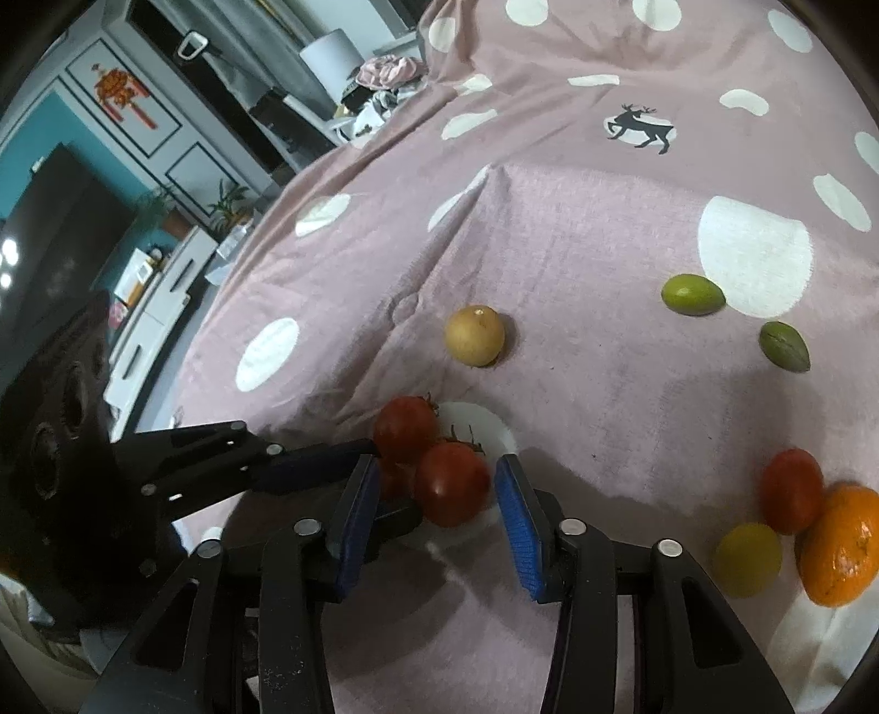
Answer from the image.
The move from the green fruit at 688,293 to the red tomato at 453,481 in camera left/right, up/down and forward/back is 10.6 centimeters to the left, 7.4 centimeters down and 0.2 centimeters back.
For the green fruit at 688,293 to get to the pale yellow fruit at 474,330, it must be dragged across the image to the left.
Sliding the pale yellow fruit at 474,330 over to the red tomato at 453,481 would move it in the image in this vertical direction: down.
